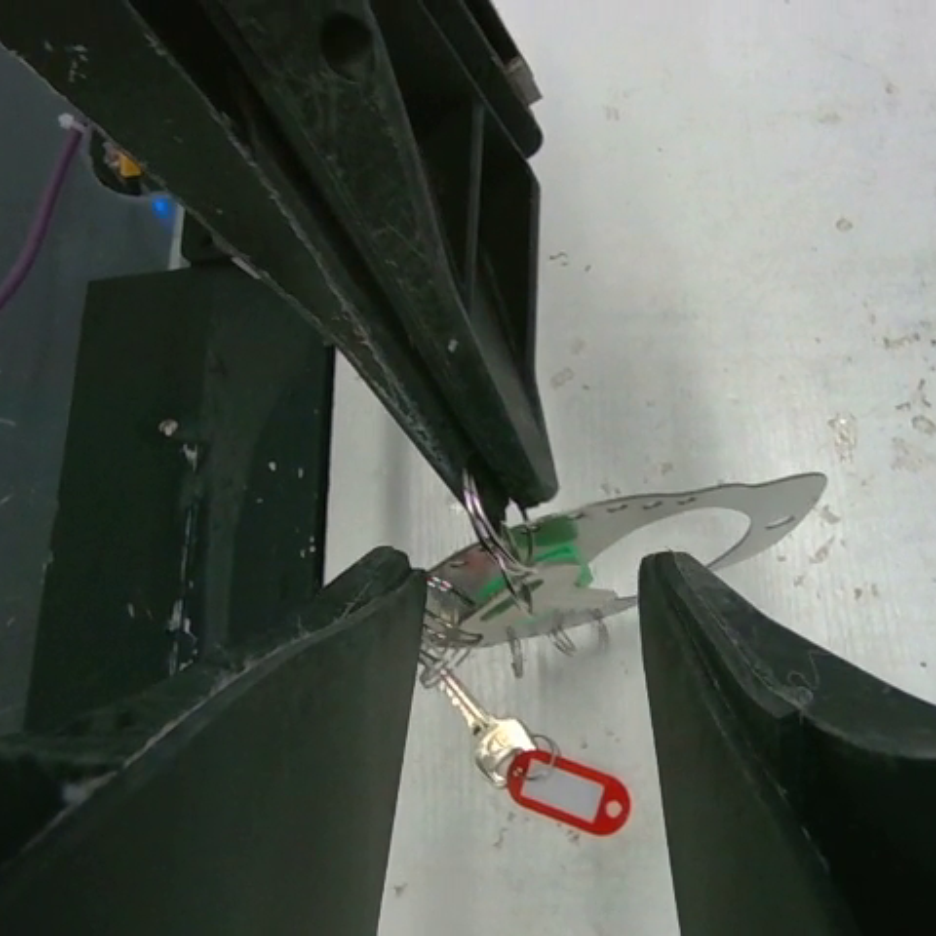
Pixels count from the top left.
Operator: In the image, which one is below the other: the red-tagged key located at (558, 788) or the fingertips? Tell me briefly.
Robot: In the image, the red-tagged key located at (558, 788) is below the fingertips.
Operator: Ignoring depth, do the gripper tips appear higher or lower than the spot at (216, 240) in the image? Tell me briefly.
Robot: In the image, the gripper tips appear lower than the spot at (216, 240).
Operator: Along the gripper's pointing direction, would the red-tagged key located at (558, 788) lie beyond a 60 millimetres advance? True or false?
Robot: false
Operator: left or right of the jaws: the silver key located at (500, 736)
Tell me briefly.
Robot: Left, that's it.
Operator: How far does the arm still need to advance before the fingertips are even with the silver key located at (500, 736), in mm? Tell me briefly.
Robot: 53 millimetres in the pointing direction.
